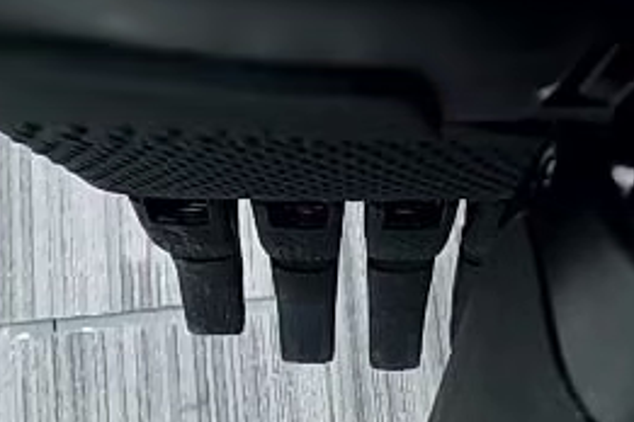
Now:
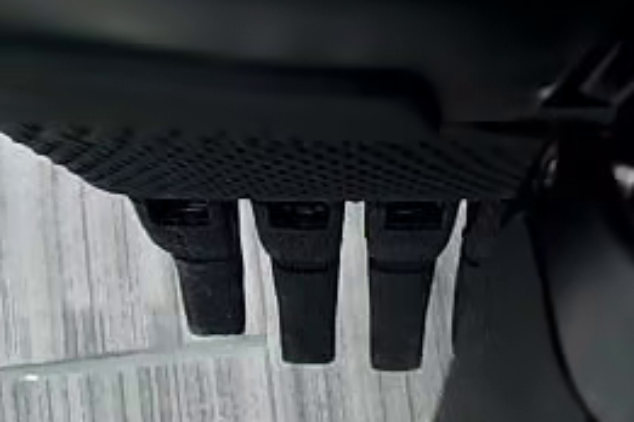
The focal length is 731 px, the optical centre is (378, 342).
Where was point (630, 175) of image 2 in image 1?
on the gripper
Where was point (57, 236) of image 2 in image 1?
hidden
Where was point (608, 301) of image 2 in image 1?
on the gripper
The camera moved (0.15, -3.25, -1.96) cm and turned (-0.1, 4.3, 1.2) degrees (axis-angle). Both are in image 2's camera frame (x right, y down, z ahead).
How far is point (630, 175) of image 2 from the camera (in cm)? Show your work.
In image 1: it moves with the camera, so can't triangulate
Depth ~ 5.8 cm
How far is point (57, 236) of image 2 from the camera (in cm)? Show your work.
In image 1: hidden, so can't triangulate
Depth ~ 57.6 cm
